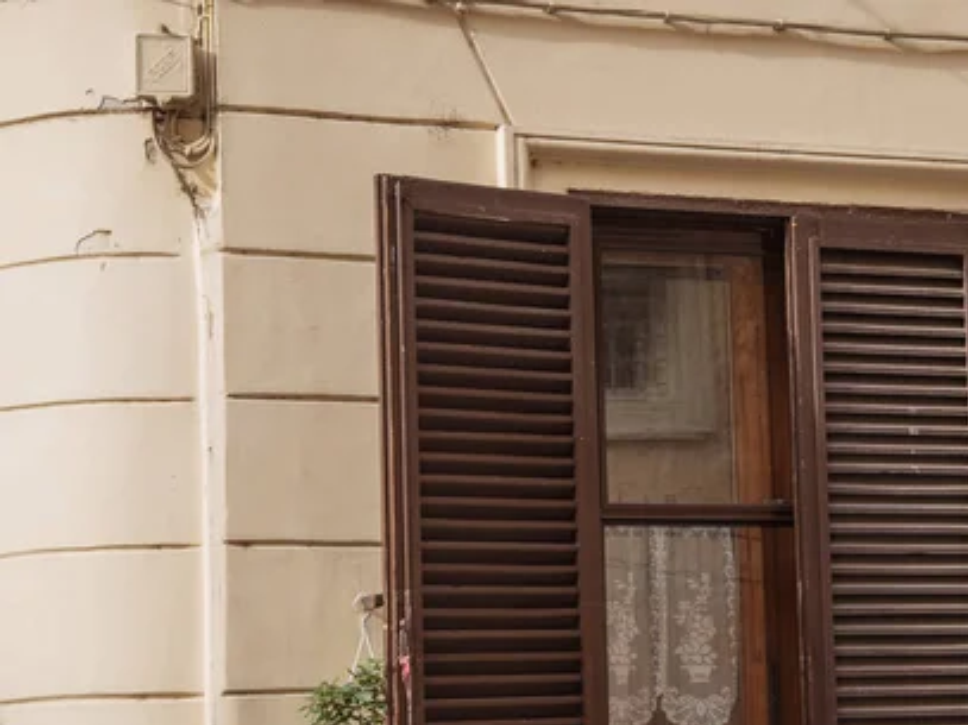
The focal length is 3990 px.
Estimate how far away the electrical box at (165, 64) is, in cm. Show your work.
Endpoints: (164, 33), (164, 103)
Real size ≈ 18.3 cm
Size in pixels = 103 − 33 = 70 px
Depth = focal length × real size ÷ size in pixels = 3990 × 18.3 ÷ 70 = 1043.1 cm
